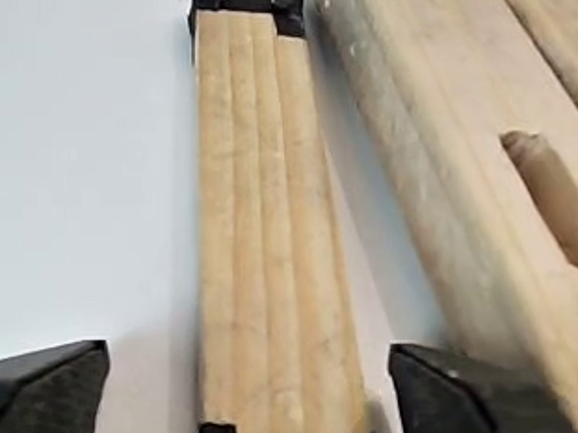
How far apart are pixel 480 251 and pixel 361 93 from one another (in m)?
0.054

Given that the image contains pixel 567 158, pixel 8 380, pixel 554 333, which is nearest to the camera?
pixel 8 380

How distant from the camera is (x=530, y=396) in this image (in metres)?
0.071

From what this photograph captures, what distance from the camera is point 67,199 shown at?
0.112 metres

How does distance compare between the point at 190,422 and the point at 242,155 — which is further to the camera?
the point at 242,155

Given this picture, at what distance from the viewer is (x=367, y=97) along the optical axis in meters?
0.131

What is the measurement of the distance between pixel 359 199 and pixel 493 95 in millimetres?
35

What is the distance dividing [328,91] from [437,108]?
0.046 metres

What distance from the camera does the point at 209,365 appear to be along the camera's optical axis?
8.6 cm

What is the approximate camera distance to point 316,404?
8.5cm

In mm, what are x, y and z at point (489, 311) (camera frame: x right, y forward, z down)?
(31, 90, 15)

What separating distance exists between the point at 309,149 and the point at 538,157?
44 millimetres

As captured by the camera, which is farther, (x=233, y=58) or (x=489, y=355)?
(x=233, y=58)

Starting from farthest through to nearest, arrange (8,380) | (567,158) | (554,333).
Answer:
1. (567,158)
2. (554,333)
3. (8,380)

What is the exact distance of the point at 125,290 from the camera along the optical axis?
10.2 centimetres

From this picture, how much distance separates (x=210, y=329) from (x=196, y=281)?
0.020 m

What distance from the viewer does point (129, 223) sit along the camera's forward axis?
11.2 centimetres

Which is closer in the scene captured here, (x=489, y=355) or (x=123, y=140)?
(x=489, y=355)

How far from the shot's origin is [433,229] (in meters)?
0.104

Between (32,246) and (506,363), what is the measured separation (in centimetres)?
8.5

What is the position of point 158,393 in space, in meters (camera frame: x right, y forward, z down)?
(-0.022, 0.092, 0.030)

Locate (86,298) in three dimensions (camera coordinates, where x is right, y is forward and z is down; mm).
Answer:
(-37, 99, 15)

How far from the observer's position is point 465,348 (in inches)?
3.64
